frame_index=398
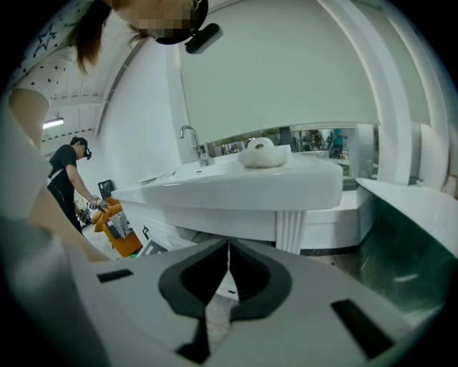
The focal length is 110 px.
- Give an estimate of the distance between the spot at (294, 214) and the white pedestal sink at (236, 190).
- 9.7 centimeters.
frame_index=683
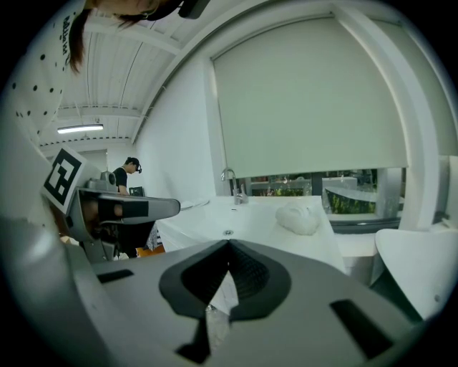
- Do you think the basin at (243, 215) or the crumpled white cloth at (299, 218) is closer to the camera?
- The crumpled white cloth.
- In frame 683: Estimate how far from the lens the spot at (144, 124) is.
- 211.8 centimeters.
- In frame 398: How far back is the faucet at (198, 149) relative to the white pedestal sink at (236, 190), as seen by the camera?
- 50.9 centimeters.
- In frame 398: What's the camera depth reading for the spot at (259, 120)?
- 66.9 centimeters.
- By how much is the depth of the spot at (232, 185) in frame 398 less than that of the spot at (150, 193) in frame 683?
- 206.7 centimeters.
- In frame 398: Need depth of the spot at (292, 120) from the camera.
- 58.9 centimeters.
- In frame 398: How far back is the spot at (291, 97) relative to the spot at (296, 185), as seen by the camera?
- 43.5 centimeters.
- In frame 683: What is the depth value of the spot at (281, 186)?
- 120.7 centimeters.
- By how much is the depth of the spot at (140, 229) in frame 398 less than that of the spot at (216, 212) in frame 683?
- 27.9 centimeters.
